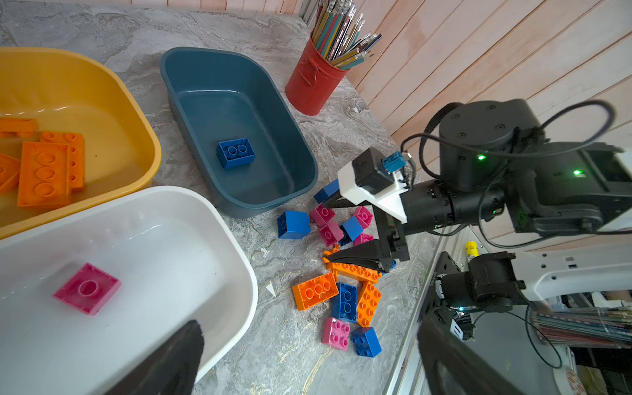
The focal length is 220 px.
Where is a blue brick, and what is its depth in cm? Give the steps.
Location: (365, 342)
Endpoints: (354, 347), (377, 338)
Size in the image = √((377 - 354)² + (347 - 338)²) = 25 px
Actual size ≈ 3.6 cm
Depth = focal length · actual size / size in the image = 220 · 3.6 / 25 = 31.7 cm
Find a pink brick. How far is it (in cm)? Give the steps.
Location: (336, 329)
Endpoints: (323, 330), (348, 336)
Size in the image = √((348 - 323)² + (336 - 330)²) = 26 px
Actual size ≈ 3.8 cm
Depth = focal length · actual size / size in the image = 220 · 3.8 / 26 = 32.2 cm
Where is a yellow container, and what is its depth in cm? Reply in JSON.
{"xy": [60, 88], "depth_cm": 24.2}
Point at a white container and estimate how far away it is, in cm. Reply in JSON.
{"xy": [156, 237], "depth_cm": 25.8}
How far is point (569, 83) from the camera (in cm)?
46.2
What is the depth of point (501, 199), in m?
0.24
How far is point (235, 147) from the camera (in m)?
0.35
